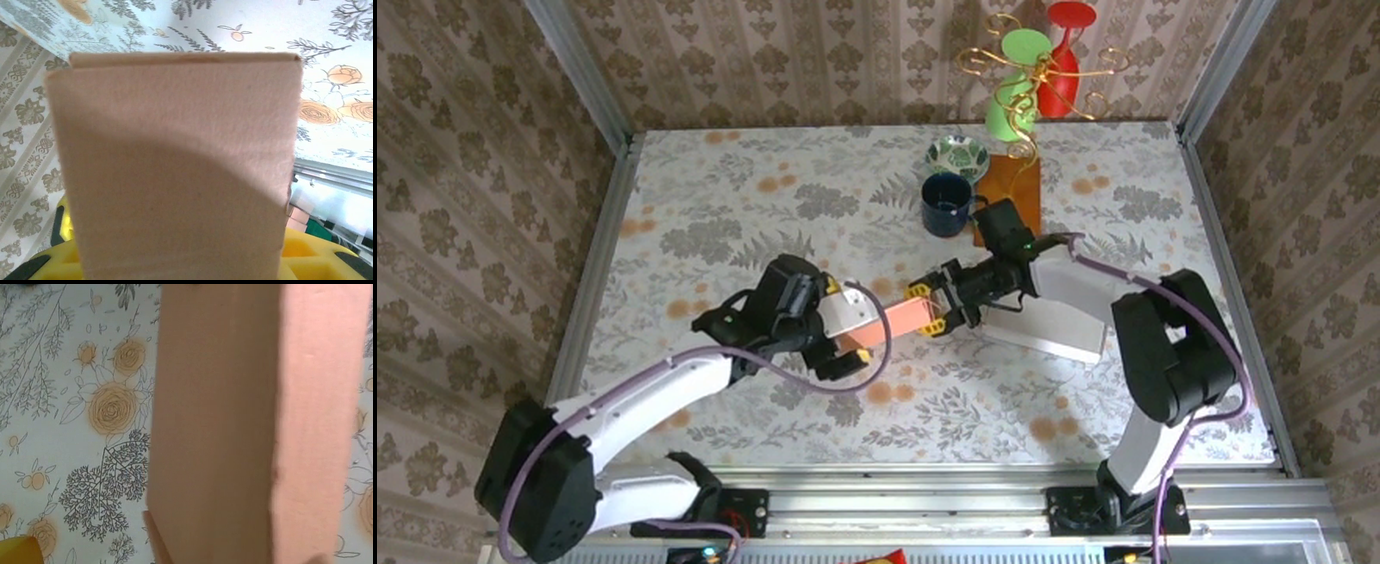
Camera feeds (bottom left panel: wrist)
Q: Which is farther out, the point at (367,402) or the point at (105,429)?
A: The point at (105,429).
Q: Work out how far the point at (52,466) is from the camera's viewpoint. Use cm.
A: 25 centimeters.
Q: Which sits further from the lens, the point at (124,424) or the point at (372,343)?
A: The point at (124,424).
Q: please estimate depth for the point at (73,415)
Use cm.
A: 26 centimeters.
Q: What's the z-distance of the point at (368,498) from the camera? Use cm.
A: 18 centimeters.
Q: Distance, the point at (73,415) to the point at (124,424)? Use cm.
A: 5 centimeters.
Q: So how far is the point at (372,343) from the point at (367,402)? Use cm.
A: 4 centimeters.
